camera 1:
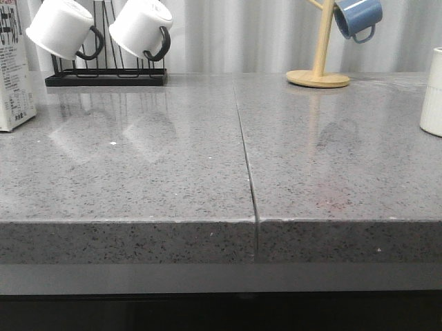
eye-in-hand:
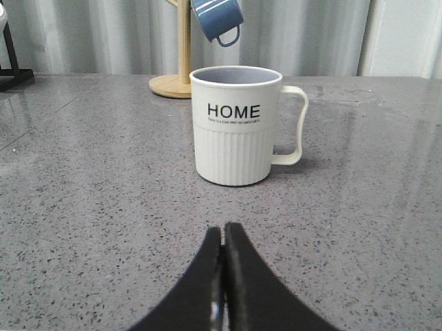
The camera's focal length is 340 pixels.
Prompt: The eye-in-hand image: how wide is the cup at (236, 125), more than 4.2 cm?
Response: yep

